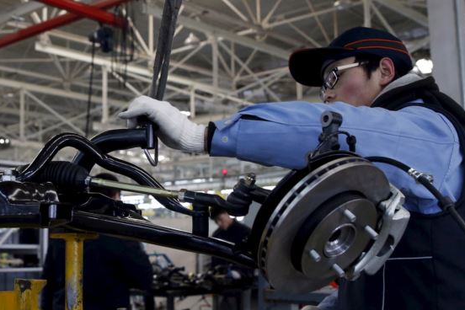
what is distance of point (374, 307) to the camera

Somewhere near 179 cm.

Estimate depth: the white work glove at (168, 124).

I'd say 165 cm.

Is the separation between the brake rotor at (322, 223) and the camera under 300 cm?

Yep

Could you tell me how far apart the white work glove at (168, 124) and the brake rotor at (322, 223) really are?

Just about 40 cm.

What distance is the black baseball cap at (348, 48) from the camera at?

It's 194 cm away.

